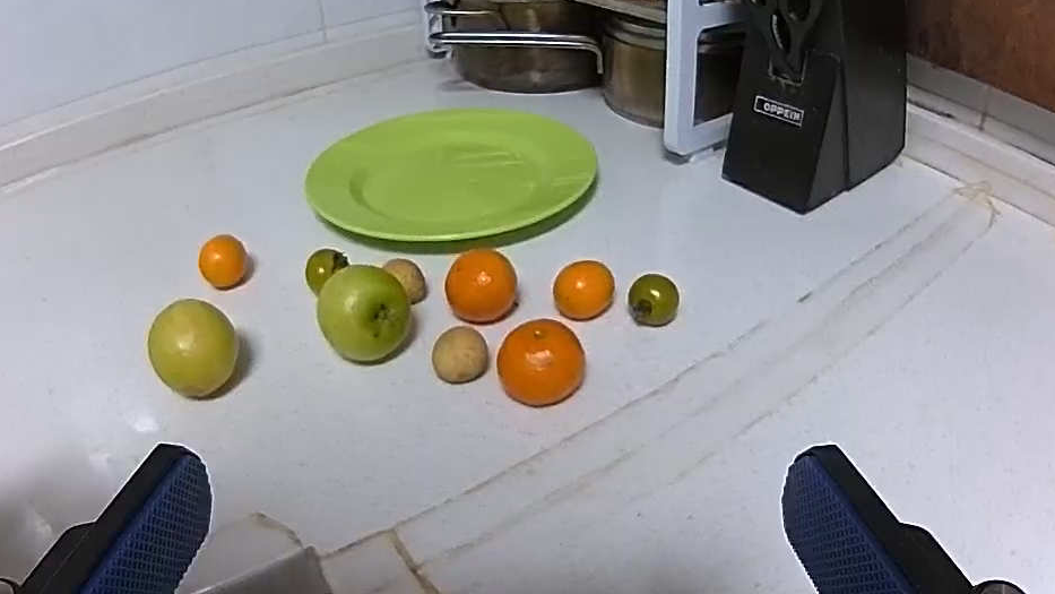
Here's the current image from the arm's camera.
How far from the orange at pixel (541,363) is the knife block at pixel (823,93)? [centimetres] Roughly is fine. 28 cm
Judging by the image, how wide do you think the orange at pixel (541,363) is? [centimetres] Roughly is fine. 4 cm
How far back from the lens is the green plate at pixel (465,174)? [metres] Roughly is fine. 0.54 m
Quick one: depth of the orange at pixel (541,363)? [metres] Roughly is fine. 0.32 m
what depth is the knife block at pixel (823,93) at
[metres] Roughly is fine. 0.43 m
